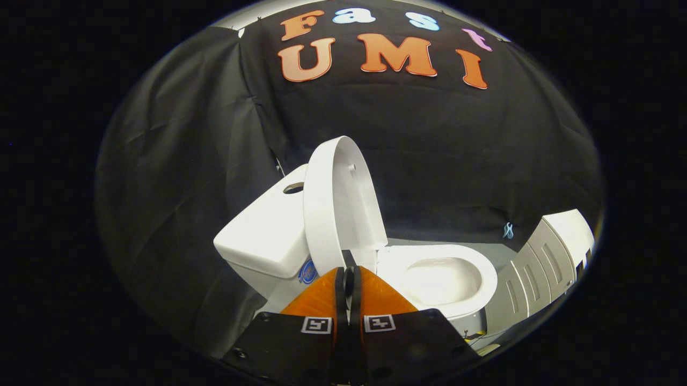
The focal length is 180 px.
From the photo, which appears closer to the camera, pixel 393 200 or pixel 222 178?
pixel 222 178

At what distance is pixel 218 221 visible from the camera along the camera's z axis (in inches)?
30.48

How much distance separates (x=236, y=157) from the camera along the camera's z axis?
0.836 meters

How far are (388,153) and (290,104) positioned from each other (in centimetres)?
68.0

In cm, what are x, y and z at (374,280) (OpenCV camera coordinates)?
(2.0, 6.8, 11.7)

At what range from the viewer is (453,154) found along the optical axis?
81.2 cm

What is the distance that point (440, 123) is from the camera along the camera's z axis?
0.738 m

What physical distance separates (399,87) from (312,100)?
0.481m

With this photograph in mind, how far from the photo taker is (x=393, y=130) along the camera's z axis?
0.830 m

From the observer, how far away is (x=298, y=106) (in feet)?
2.840

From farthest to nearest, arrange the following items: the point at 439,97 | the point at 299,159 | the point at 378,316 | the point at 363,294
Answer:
the point at 299,159, the point at 439,97, the point at 363,294, the point at 378,316

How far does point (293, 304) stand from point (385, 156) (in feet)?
3.098

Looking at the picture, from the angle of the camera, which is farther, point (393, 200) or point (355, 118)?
point (393, 200)

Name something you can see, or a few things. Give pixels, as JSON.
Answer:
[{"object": "tank", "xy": [265, 238]}, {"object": "round flush button", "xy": [293, 188]}, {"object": "seat", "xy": [448, 279]}]

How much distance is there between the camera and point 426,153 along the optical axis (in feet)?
2.805

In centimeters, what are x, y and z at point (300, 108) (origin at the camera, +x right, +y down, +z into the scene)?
(-27.7, -61.7, 86.7)

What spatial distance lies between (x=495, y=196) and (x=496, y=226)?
12.49 inches

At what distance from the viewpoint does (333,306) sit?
85mm
